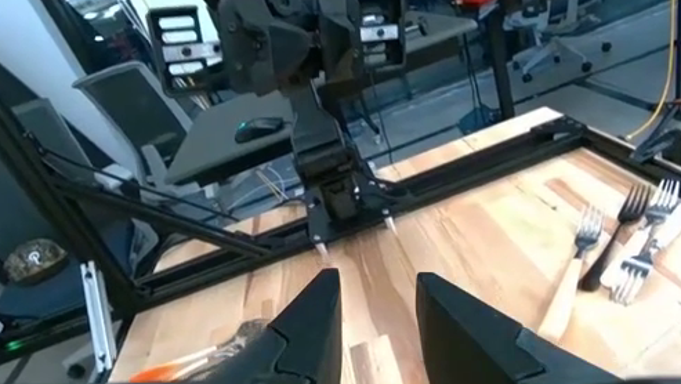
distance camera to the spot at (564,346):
0.384 metres
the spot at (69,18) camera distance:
3.248 metres
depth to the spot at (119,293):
0.662 metres
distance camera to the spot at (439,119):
3.228 metres
